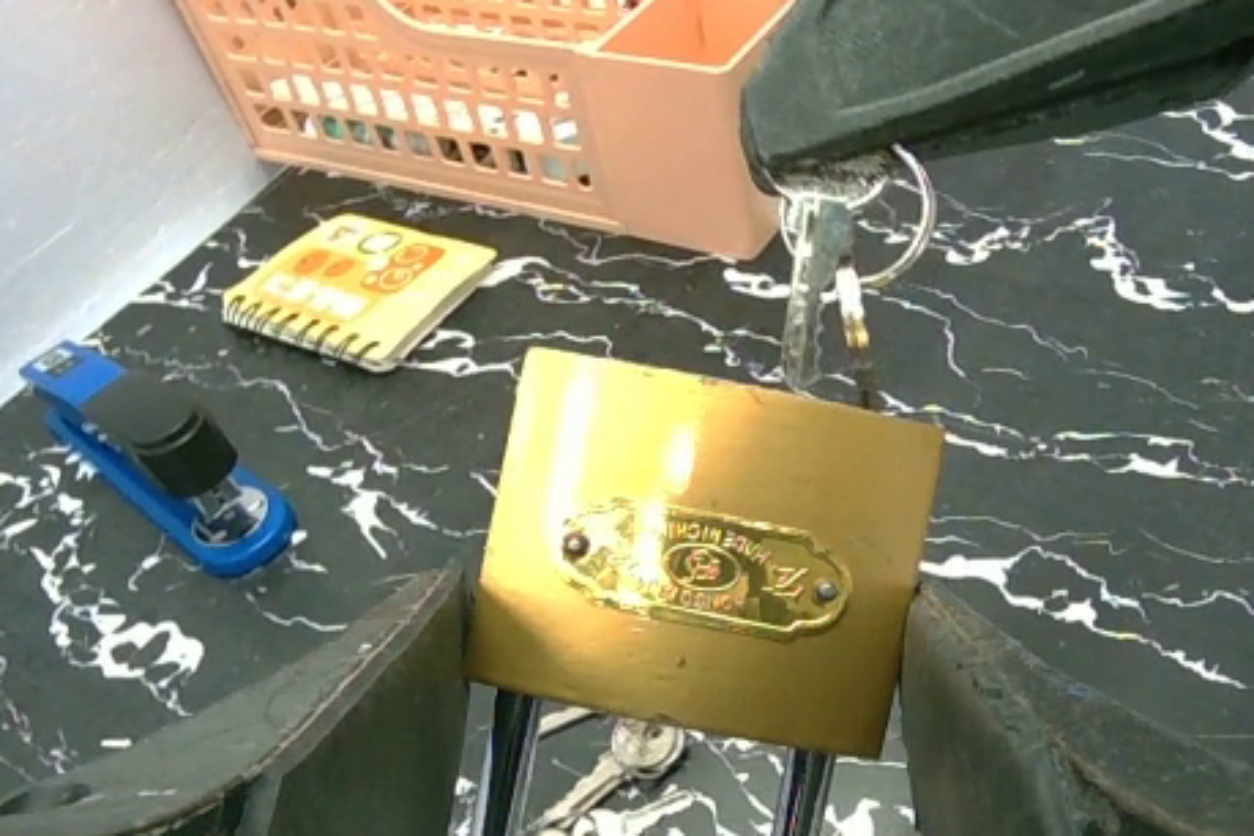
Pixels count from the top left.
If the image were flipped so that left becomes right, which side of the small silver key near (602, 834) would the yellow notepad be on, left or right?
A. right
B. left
A
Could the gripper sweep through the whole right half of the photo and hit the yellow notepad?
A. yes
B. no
B
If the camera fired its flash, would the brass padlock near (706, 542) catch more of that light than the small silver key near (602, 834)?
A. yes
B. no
A
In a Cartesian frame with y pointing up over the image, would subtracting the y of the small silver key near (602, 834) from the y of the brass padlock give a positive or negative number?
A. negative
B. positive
B
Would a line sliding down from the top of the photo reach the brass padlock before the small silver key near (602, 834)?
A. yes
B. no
A
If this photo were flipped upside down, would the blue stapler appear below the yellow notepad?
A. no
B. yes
A
